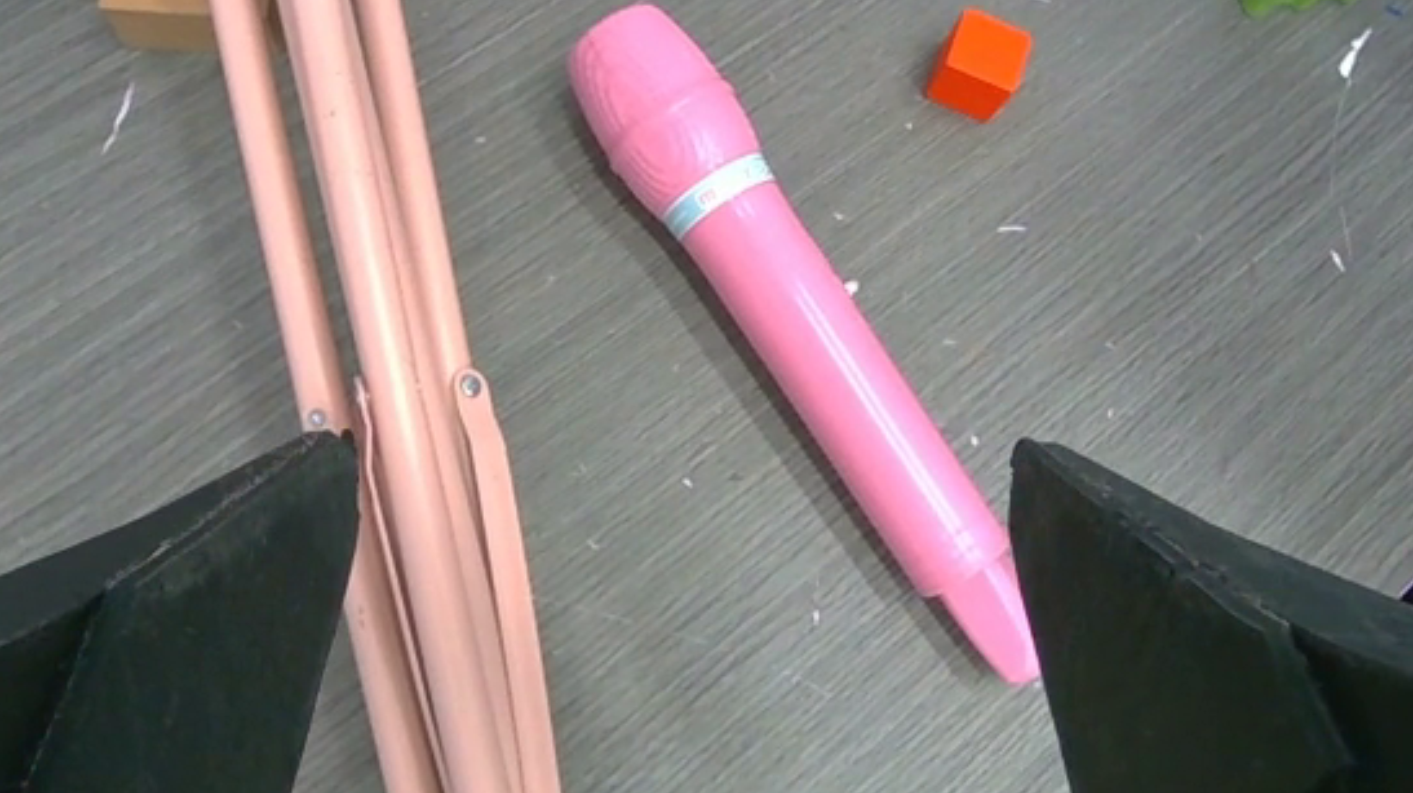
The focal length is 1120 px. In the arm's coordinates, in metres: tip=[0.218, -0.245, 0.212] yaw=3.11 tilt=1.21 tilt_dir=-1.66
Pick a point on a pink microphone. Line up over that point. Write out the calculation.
Pink microphone: pixel (665, 114)
Where the gripper would land: (594, 602)
Error right in the image ≈ 0.015 m
Error up in the image ≈ 0.138 m
Image right, in the arm's axes = (cos(yaw), sin(yaw)) = (cos(3.11), sin(3.11)) = (-1.000, 0.032)
Image up, in the arm's axes = (-sin(yaw), cos(yaw)) = (-0.032, -1.000)
Move = error right × image right + error up × image up = 0.015 × (-1.000, 0.032) + 0.138 × (-0.032, -1.000) = (-0.019, -0.138) m
Target = tip + move = (0.218, -0.245) + (-0.019, -0.138) = (0.199, -0.383) m
Distance to move = √((-0.019)² + (-0.138)²) = 0.139 m
Lined up to begin with (within 0.02 m)? 0.139 ≥ 0.02, so no
